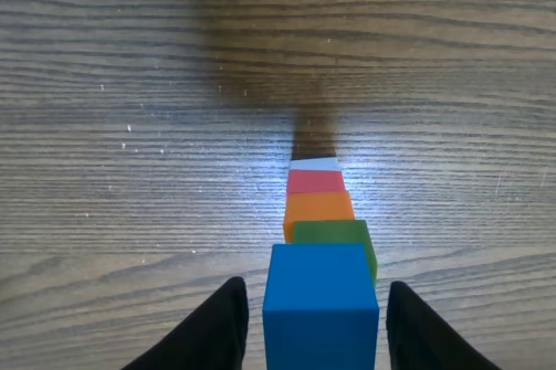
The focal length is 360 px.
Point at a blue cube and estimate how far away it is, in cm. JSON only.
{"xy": [321, 306], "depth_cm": 8.0}
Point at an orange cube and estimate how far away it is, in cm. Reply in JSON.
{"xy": [328, 204], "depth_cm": 14.5}
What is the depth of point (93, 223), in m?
0.21
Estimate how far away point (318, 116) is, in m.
0.19
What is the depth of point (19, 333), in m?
0.25
